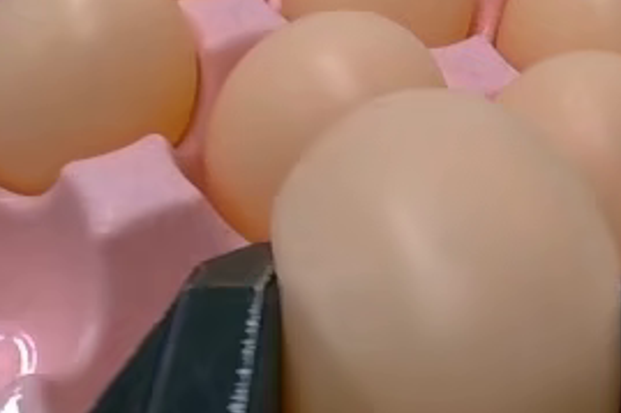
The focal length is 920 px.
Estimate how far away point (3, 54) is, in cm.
15.3
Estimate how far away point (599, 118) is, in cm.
14.4
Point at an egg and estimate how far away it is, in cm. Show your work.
Location: (444, 199)
Endpoints: (286, 339), (620, 314)
Size in pixels = sqrt((620 - 286)^2 + (339 - 314)^2) = 335 px
Physical size: about 3.0 cm
Depth = focal length * physical size / size in pixels = 920 * 3.0 / 335 = 8.2 cm
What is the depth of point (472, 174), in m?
0.08
